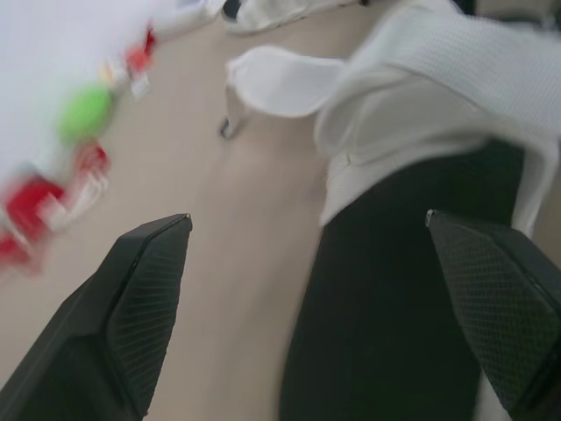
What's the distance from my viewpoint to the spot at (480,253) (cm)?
The camera is 8 cm from the spot at (480,253).
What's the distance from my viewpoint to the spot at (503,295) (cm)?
The camera is 7 cm from the spot at (503,295).
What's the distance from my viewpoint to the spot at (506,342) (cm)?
The camera is 7 cm from the spot at (506,342).
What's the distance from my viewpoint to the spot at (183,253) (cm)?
The camera is 9 cm from the spot at (183,253).
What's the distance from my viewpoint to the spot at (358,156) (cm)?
The camera is 17 cm from the spot at (358,156).
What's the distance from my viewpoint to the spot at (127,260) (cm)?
The camera is 7 cm from the spot at (127,260).
